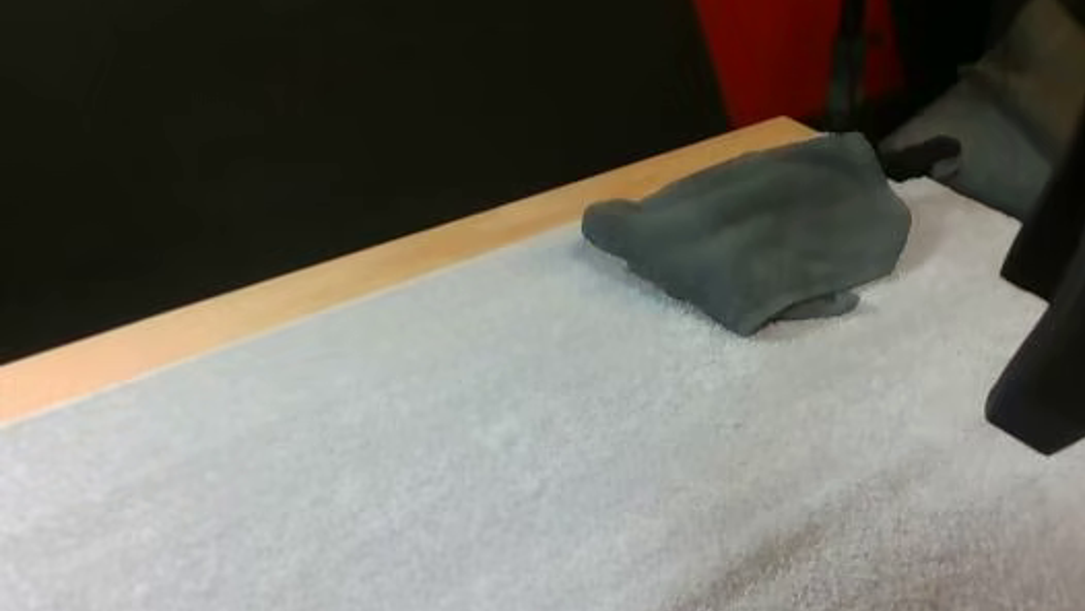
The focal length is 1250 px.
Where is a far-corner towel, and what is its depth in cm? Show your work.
Location: (753, 228)
Endpoints: (730, 161), (771, 319)
Size in pixels = sqrt((771 - 730)^2 + (319 - 161)^2) = 163 px
Actual size: about 7.5 cm
Distance from the camera = focal length * actual size / size in pixels = 1250 * 7.5 / 163 = 57.5 cm
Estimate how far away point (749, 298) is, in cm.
53.6
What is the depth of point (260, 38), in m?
0.686
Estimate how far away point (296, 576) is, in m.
0.425
